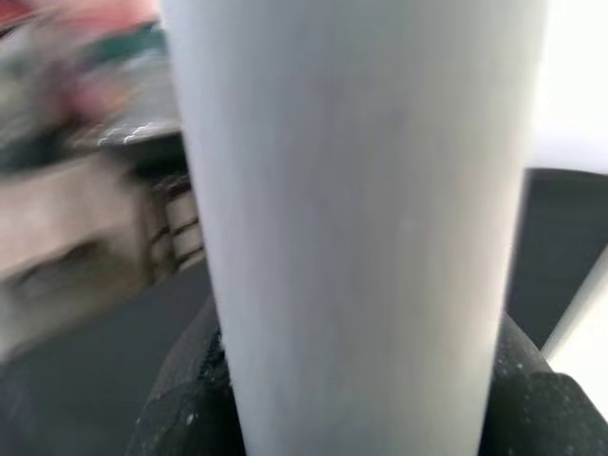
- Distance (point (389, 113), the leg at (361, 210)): 0.013 m
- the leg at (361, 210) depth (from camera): 0.051 m
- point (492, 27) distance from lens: 0.046 m
